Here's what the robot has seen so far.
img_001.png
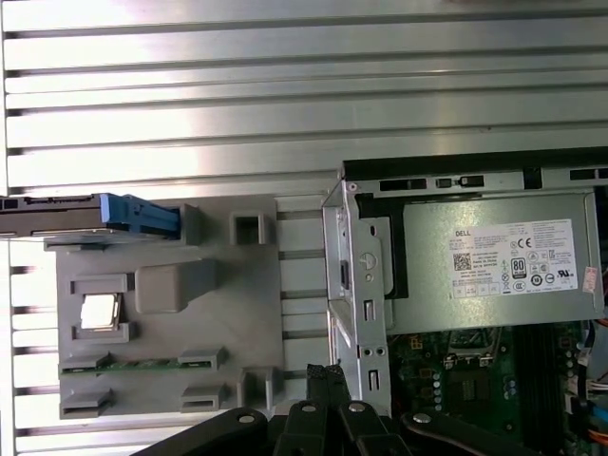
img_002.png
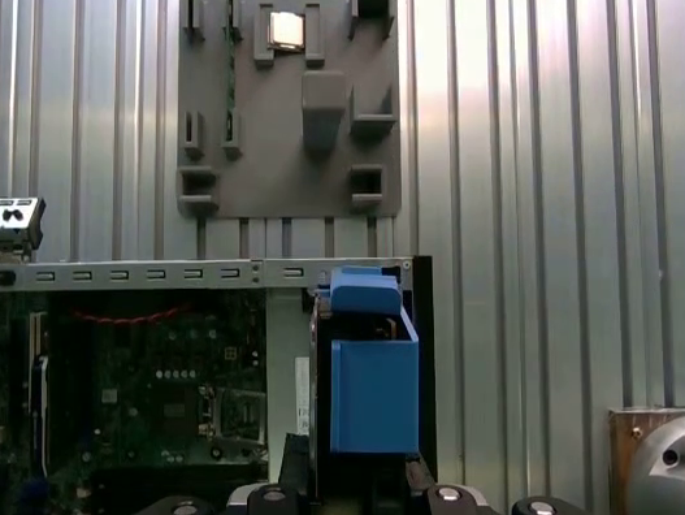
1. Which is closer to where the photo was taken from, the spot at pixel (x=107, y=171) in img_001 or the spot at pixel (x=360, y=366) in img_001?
The spot at pixel (x=360, y=366) in img_001
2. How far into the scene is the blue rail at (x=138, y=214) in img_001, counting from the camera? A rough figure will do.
About 25cm
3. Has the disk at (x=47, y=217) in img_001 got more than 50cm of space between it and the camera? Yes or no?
No
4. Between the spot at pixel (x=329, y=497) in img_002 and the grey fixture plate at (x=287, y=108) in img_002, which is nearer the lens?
The spot at pixel (x=329, y=497) in img_002
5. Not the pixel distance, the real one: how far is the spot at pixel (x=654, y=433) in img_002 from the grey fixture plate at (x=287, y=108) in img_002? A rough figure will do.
About 45cm
